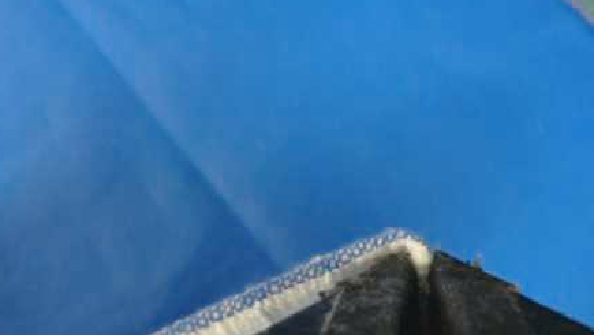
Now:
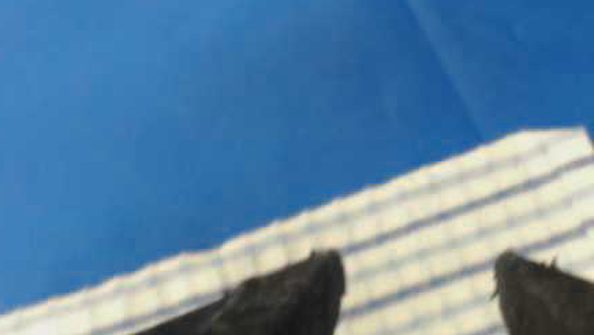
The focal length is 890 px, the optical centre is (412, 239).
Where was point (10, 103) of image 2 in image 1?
out of view
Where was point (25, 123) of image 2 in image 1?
out of view
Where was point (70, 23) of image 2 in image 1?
out of view
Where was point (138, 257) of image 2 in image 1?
out of view
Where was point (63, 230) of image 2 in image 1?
out of view
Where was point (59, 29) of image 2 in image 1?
out of view
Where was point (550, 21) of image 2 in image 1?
out of view
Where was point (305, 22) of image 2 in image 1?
out of view
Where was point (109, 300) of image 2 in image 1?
out of view
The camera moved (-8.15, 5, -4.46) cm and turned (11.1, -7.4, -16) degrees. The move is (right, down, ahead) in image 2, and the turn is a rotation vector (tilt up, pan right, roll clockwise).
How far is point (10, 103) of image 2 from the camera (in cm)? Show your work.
Match in image 1: out of view, so can't triangulate
Depth by eye ≈ 40.8 cm
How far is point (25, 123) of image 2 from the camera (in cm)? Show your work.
Match in image 1: out of view, so can't triangulate
Depth by eye ≈ 40.2 cm
